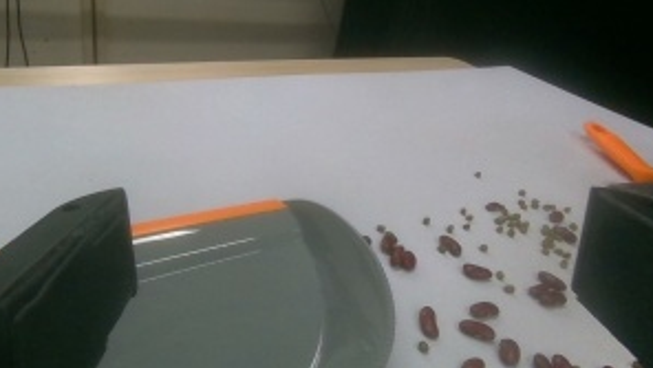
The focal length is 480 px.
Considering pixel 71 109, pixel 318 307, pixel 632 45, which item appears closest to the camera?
pixel 318 307

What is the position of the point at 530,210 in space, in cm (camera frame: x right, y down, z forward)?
(14.6, 1.9, 35.0)

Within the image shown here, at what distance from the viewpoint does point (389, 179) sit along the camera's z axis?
1.140 feet

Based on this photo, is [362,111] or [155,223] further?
[362,111]

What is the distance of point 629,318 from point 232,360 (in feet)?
0.49

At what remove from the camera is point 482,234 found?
31.0cm

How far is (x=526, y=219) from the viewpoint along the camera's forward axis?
0.34 metres

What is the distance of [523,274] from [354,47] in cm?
148.9

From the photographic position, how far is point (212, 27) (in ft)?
5.10

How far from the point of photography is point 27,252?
6.6 cm

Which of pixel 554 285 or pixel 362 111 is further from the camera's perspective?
pixel 362 111

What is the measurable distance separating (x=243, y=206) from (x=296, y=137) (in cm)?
11.4

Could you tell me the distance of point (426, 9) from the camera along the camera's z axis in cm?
142.4

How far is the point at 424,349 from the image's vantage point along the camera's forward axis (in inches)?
8.49

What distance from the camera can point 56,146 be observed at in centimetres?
29.5

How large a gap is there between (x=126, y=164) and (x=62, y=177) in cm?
3.8

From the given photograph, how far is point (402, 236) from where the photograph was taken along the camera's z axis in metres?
0.29

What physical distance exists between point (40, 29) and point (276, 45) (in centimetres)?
77.0

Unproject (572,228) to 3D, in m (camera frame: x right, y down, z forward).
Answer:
(0.171, 0.031, 0.340)

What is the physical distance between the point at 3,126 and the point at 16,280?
302mm

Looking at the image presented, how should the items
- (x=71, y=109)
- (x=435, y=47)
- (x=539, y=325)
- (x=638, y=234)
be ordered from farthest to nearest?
(x=435, y=47)
(x=71, y=109)
(x=539, y=325)
(x=638, y=234)

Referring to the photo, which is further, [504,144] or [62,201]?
[504,144]

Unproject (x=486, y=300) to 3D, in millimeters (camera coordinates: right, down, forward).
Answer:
(83, 61, 255)
